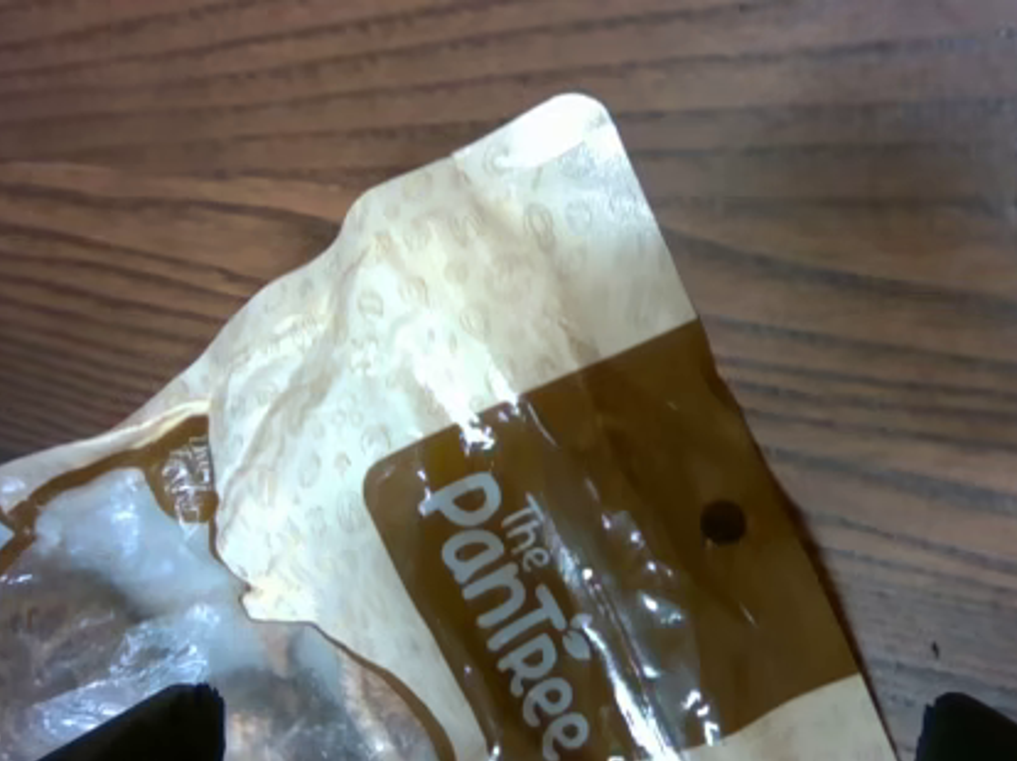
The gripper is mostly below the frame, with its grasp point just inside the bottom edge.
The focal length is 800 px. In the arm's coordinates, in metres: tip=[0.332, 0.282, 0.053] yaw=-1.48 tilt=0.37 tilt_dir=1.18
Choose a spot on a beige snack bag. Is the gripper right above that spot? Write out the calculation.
Beige snack bag: pixel (443, 470)
Where the gripper would land: (661, 579)
Offset right in the image ≈ -0.036 m
Offset up in the image ≈ 0.018 m
Image right, in the arm's axes = (cos(yaw), sin(yaw)) = (cos(-1.48), sin(-1.48)) = (0.091, -0.996)
Image up, in the arm's axes = (-sin(yaw), cos(yaw)) = (0.996, 0.091)
Move = offset right × image right + offset up × image up = -0.036 × (0.091, -0.996) + 0.018 × (0.996, 0.091) = (0.015, 0.037) m
Target = tip + move = (0.332, 0.282) + (0.015, 0.037) = (0.347, 0.319) m
Length of the move = √(0.015² + 0.037²) = 0.040 m
Lined up (within 0.02 m)? 0.040 ≥ 0.02, so no
